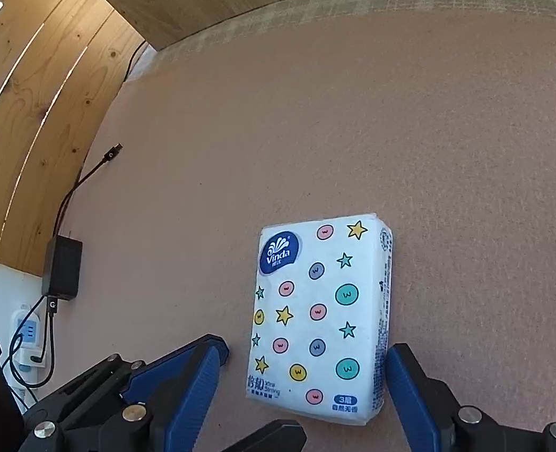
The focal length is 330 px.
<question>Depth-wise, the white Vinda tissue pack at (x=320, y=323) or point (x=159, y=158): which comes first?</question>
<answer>The white Vinda tissue pack at (x=320, y=323) is closest.</answer>
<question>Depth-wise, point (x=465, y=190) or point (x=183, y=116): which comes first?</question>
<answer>Point (x=465, y=190) is closest.</answer>
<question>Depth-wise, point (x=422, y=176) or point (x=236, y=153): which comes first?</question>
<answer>Point (x=422, y=176) is closest.</answer>
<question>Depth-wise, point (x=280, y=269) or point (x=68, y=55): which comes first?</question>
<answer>Point (x=280, y=269) is closest.</answer>
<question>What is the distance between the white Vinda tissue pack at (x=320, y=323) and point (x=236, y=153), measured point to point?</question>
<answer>5.5 inches or so.</answer>
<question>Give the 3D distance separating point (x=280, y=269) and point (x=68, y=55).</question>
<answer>It comes to 19.6 inches.</answer>
